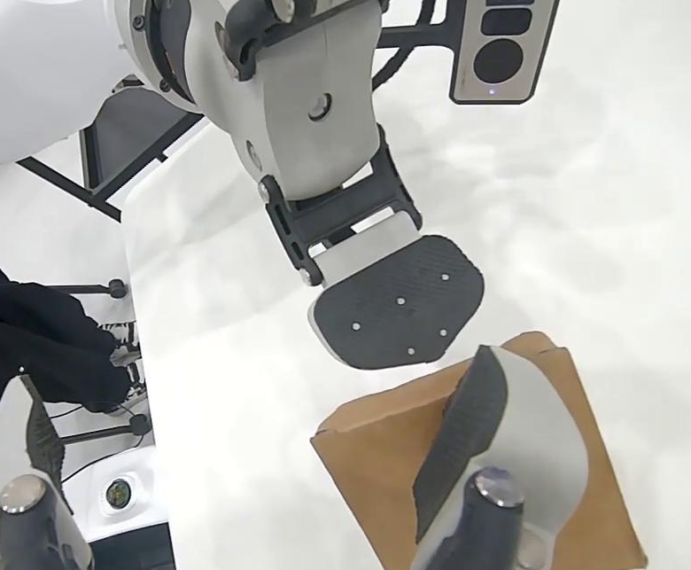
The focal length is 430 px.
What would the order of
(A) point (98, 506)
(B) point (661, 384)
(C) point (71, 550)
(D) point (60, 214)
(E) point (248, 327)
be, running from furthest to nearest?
(D) point (60, 214) → (A) point (98, 506) → (E) point (248, 327) → (B) point (661, 384) → (C) point (71, 550)

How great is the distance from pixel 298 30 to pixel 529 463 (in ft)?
0.360

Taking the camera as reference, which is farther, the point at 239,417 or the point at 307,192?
the point at 239,417

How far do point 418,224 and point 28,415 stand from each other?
139mm

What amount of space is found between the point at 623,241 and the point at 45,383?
92.3 cm

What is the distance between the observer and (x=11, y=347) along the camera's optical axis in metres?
0.691

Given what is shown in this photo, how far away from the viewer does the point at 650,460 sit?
0.215 meters

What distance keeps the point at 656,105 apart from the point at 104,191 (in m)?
0.823

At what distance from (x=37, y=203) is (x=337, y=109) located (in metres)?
1.822

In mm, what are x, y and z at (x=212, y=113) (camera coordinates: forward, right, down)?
(159, -50, -64)

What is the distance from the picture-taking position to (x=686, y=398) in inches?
8.64

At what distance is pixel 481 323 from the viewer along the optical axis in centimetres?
26.4

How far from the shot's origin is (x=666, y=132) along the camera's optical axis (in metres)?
0.264

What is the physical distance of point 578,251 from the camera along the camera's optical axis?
26.0 centimetres

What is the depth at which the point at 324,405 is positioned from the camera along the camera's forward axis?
0.917ft

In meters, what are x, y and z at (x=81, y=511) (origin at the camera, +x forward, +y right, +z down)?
(0.573, -0.409, 0.356)

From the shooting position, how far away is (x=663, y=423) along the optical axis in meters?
0.219

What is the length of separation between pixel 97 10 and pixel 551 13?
19.3 centimetres

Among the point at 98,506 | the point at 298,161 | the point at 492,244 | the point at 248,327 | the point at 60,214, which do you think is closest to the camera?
the point at 298,161

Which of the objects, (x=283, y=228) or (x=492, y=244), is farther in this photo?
(x=492, y=244)

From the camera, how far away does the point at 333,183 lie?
0.525 ft

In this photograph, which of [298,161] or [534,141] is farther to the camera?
[534,141]

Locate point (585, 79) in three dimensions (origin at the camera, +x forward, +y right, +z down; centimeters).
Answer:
(29.1, 14.5, -12.4)
